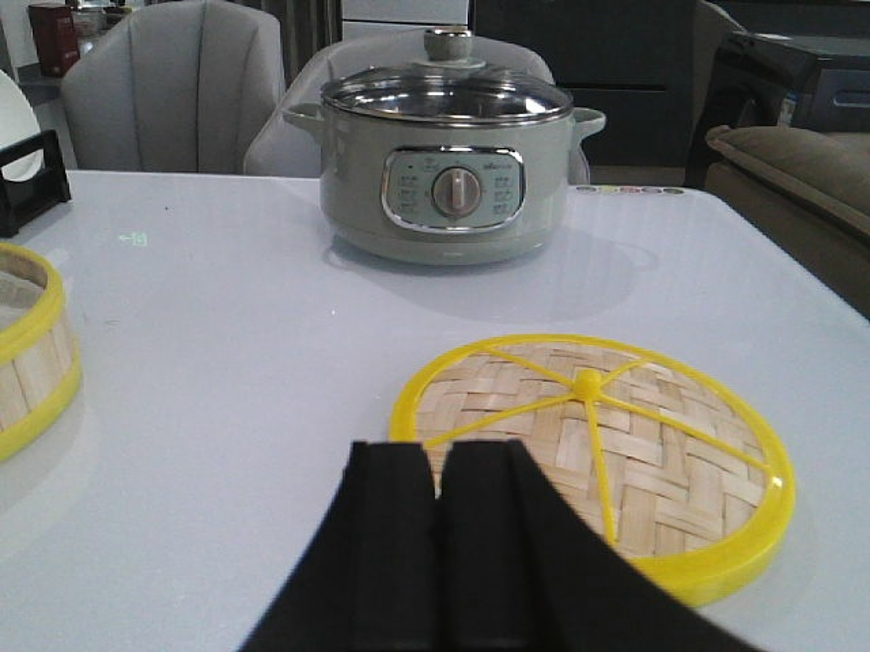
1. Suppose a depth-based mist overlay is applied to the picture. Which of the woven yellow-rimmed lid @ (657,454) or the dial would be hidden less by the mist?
The woven yellow-rimmed lid
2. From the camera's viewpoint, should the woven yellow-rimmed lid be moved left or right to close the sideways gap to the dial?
Left
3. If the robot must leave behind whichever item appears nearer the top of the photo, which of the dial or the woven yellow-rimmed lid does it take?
The woven yellow-rimmed lid
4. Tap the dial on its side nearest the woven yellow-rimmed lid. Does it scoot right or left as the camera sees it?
Left
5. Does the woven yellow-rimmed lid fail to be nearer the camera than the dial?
No
